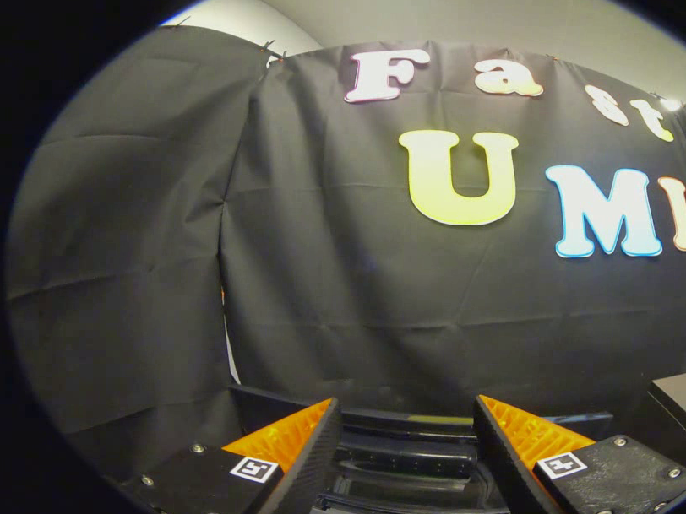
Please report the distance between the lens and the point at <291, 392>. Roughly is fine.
Roughly 64 cm.

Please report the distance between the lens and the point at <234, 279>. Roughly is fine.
Roughly 65 cm.

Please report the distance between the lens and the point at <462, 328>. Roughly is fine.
Roughly 59 cm.

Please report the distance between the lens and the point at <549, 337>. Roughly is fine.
Roughly 52 cm.

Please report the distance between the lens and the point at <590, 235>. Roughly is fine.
Roughly 51 cm.

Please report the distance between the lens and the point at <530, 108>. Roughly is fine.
Roughly 59 cm.

